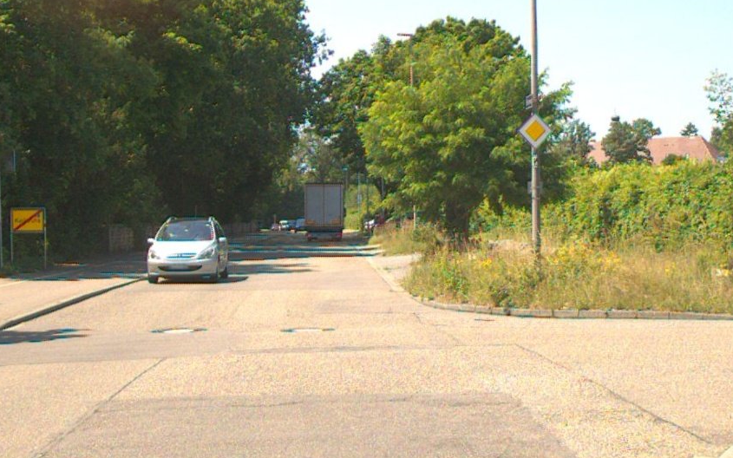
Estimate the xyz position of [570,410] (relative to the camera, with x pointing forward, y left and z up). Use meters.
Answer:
(10.39, -1.51, -1.28)

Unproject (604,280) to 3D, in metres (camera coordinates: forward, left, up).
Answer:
(21.03, -3.56, -0.74)

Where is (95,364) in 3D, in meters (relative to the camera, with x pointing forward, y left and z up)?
(15.49, 3.00, -1.43)

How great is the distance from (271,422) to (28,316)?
45.8 feet

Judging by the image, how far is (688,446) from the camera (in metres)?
8.63

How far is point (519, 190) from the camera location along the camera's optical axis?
41.7 m

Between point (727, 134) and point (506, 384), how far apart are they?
433 inches

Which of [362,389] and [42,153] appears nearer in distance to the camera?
[362,389]

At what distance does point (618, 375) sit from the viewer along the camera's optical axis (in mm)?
12513

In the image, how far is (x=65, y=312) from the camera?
2499 cm

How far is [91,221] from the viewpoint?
5825 cm

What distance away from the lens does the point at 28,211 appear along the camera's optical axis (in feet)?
152

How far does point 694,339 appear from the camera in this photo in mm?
15876

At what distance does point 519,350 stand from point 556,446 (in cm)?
656

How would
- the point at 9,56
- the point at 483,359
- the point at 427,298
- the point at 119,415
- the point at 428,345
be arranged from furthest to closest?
the point at 9,56, the point at 427,298, the point at 428,345, the point at 483,359, the point at 119,415

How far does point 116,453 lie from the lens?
8995mm

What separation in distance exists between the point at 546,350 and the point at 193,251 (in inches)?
803

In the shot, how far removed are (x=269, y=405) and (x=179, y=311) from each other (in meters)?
13.9

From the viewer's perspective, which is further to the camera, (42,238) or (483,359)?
(42,238)

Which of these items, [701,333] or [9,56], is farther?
[9,56]

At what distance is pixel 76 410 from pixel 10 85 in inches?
1231

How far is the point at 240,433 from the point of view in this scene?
9.59 meters

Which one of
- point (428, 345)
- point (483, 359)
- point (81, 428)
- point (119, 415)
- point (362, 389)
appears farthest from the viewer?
point (428, 345)
